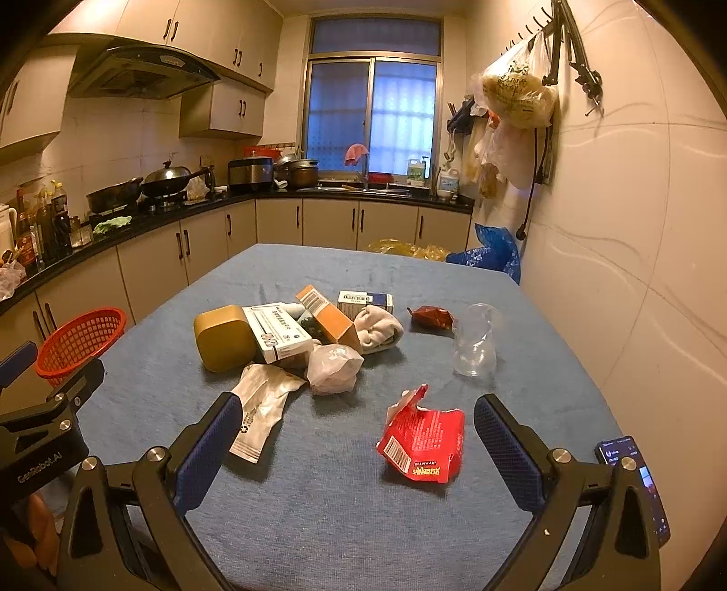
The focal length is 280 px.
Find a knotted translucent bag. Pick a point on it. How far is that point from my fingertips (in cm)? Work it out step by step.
Where the fingertips would meet: pixel (360, 389), depth ≈ 12.9 cm
Knotted translucent bag: pixel (334, 368), depth ≈ 24.5 cm
Ahead = object depth − fingertip depth = 24.5 − 12.9 = 11.6 cm
Right of the fingertips ≈ -2.2 cm
Down from the fingertips ≈ 1.3 cm
Distance = √(ahead² + right² + down²) = √(11.6² + (-2.2)² + 1.3²) = 11.9 cm
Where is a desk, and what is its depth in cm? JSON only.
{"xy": [318, 523], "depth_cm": 15.4}
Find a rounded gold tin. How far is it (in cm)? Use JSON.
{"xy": [223, 339], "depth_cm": 26.7}
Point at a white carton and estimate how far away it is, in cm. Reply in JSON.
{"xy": [277, 334], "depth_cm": 27.4}
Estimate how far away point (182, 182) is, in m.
1.178
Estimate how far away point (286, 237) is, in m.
1.809
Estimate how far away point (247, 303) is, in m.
0.432
